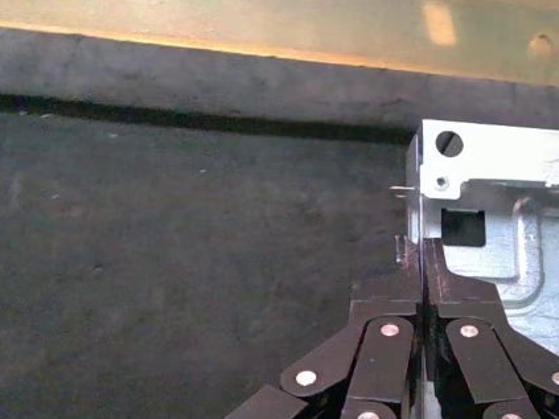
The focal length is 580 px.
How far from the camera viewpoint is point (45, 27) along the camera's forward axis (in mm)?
200

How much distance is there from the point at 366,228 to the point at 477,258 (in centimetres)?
3.6

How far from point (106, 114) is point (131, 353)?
72 millimetres

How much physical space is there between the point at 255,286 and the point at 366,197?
0.044m

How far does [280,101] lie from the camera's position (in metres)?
0.184

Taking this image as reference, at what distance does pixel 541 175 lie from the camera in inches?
6.01

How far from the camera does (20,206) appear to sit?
0.588 feet

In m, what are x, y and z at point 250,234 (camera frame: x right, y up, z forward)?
(-0.008, -0.008, 0.176)

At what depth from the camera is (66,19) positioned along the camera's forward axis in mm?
201

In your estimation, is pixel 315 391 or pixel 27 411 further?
pixel 27 411

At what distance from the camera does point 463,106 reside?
183mm

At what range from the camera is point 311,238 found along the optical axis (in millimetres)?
176

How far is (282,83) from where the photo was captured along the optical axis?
0.185m

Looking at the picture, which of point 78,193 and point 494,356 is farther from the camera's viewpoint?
point 78,193

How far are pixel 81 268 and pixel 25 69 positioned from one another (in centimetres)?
6.2

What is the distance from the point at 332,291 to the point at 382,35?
9.3 cm

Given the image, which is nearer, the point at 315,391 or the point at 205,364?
the point at 315,391

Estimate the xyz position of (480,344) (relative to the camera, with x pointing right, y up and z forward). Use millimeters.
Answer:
(38, -26, 103)

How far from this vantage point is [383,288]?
132 millimetres

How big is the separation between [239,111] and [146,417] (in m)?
0.092

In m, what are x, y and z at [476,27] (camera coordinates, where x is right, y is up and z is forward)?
(0.071, 0.066, 0.203)
